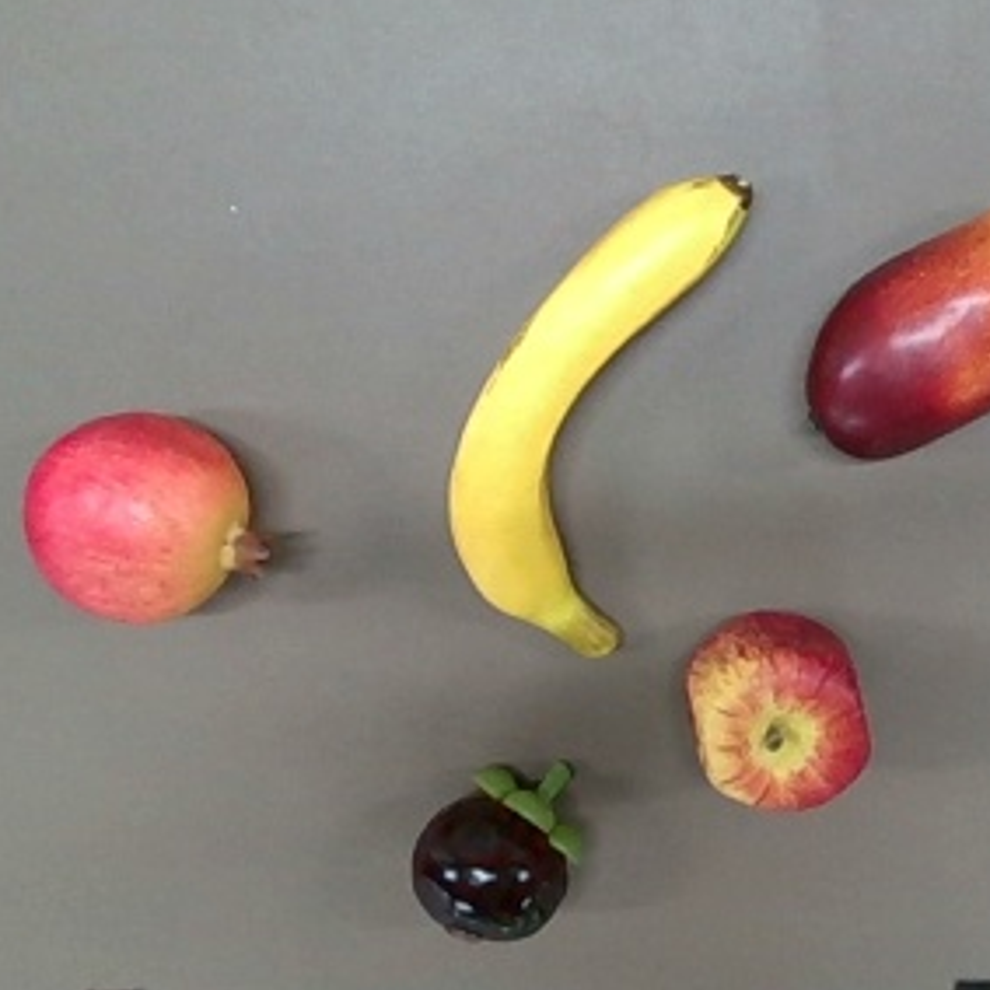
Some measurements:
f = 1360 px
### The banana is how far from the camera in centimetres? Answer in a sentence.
The banana lies at roughly 49.1 cm from the camera.

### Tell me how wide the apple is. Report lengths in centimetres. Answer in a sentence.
The apple measures 6.1 cm across.

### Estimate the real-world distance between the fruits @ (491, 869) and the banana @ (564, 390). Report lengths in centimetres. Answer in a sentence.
From the fruits to the banana it is 18.5 cm.

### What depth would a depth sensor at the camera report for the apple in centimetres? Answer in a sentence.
The distance between the lens and the apple is 48.8 cm.

